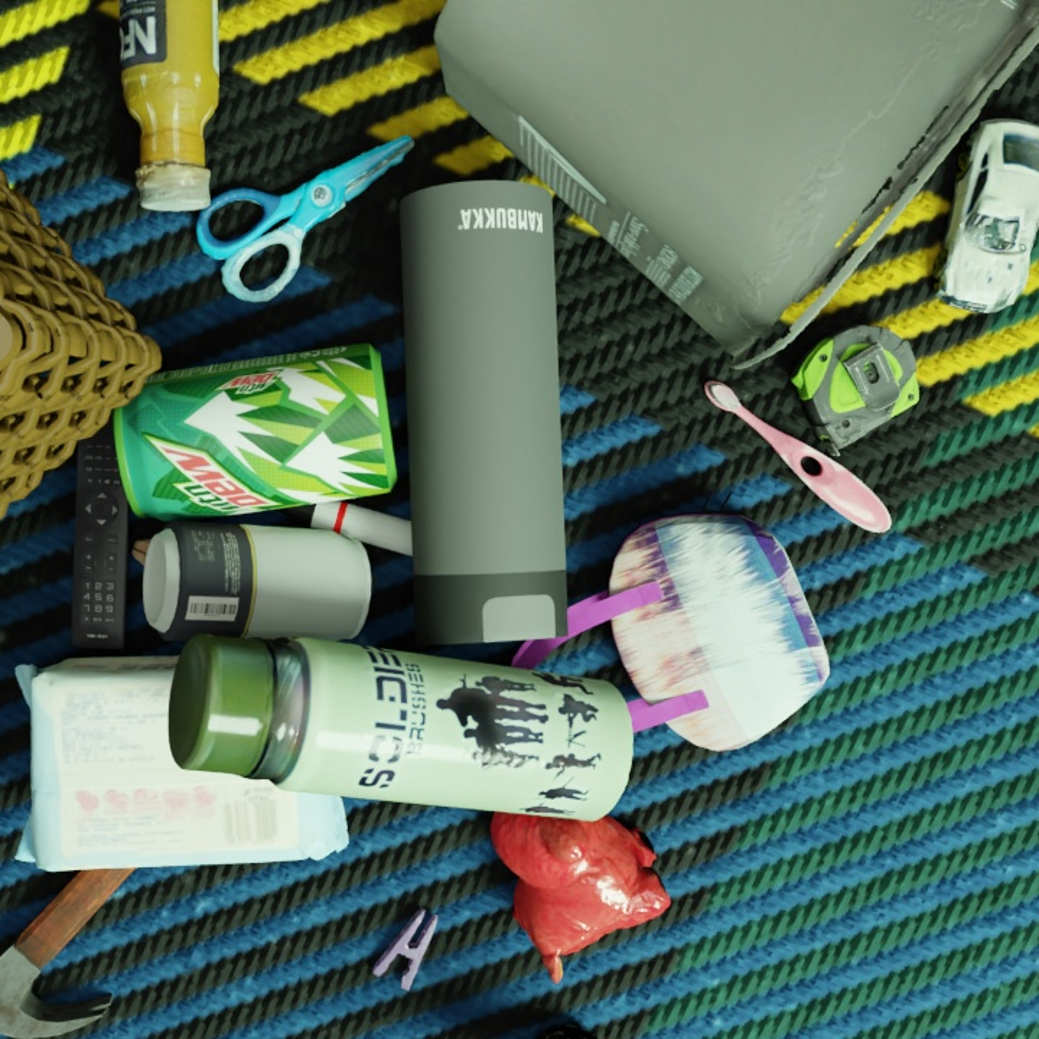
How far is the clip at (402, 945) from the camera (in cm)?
79.1
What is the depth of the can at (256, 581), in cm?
73.0
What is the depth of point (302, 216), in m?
0.743
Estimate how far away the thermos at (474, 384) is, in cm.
71.2
